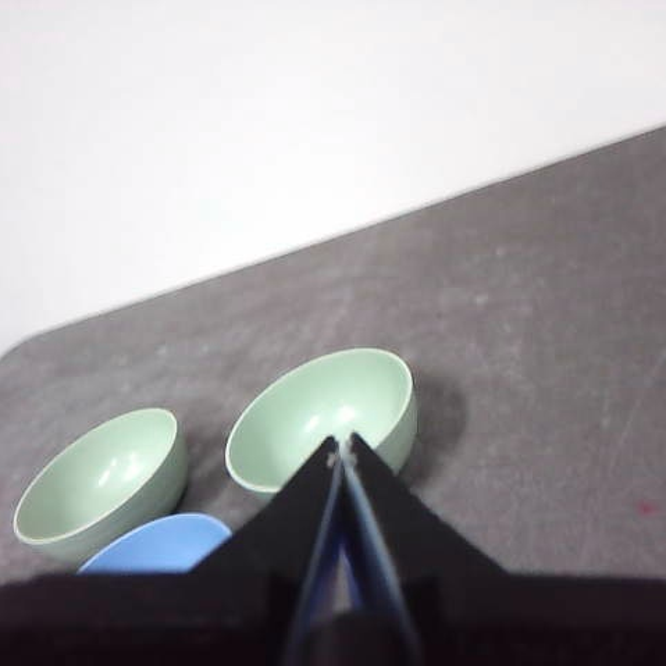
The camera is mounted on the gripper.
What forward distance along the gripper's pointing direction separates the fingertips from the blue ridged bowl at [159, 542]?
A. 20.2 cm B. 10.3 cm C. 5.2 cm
A
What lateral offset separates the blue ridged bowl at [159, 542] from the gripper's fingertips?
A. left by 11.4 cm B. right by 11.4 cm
A
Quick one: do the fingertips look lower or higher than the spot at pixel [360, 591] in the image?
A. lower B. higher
B
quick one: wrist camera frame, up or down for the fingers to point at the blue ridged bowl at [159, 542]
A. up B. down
B
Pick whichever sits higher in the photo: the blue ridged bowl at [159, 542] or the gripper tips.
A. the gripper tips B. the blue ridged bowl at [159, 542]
A
